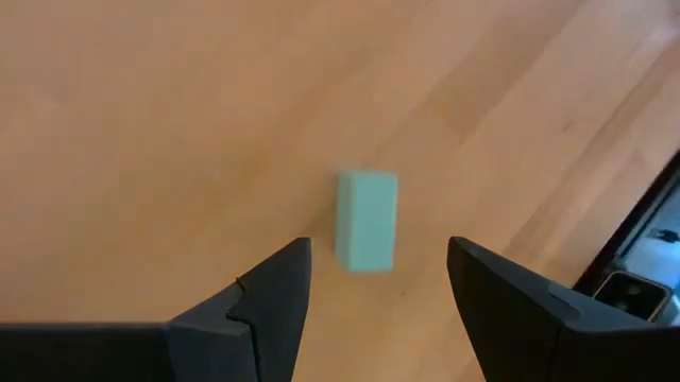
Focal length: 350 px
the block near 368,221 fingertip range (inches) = 4.5
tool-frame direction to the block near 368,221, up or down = down
